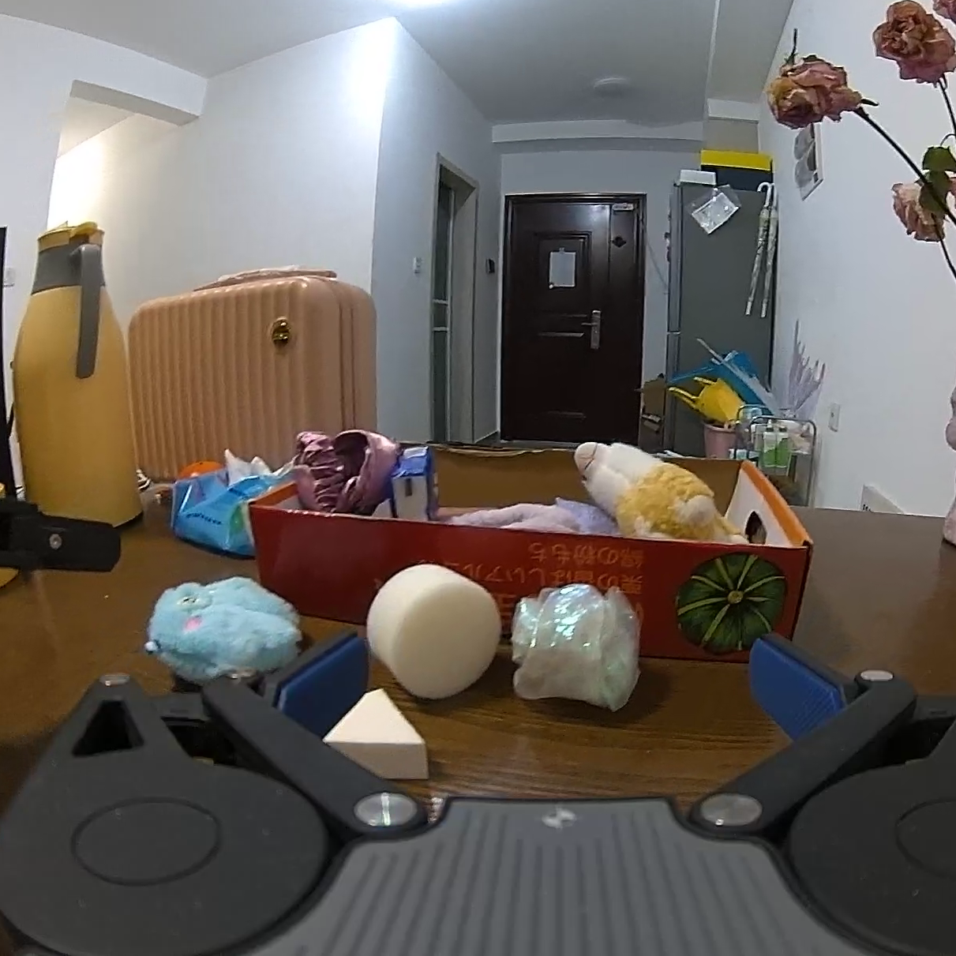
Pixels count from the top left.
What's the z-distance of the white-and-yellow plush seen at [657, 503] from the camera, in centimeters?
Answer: Around 35 cm.
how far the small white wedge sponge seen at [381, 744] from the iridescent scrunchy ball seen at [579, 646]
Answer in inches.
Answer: Around 4 in.
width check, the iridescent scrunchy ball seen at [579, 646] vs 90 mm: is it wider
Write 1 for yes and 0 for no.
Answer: 0
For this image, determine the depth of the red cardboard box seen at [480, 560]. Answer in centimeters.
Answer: Around 31 cm.
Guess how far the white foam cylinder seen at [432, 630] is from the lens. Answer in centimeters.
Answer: Around 26 cm.
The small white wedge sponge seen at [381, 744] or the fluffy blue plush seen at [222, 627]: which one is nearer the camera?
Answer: The small white wedge sponge.
